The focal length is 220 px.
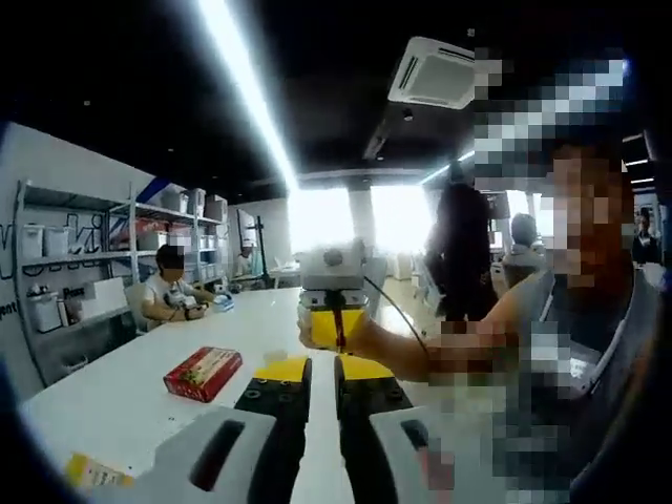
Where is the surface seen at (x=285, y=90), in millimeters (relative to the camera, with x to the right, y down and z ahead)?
(-520, -1789, 1891)

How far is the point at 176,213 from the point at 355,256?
3.263 metres

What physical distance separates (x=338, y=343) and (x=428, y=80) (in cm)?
209.2

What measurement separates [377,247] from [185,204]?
4.093m

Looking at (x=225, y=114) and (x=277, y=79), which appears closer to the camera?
(x=277, y=79)

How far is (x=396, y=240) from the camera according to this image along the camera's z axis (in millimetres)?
5142

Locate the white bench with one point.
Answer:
[126, 399]

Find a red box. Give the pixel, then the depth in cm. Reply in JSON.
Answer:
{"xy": [203, 373], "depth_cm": 48.1}

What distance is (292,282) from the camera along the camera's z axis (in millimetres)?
3453

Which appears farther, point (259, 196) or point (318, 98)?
point (259, 196)

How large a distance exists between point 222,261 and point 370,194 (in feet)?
12.104

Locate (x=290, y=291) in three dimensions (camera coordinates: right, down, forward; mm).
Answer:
(-359, 298, 1834)

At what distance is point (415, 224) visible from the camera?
5.142 m

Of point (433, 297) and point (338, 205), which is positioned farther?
point (338, 205)

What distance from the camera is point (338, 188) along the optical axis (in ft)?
17.008

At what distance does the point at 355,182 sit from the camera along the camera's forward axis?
5155 mm

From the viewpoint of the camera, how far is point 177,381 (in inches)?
16.43

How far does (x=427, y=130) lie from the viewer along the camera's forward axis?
2879 millimetres

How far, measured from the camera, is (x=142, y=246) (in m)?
2.136
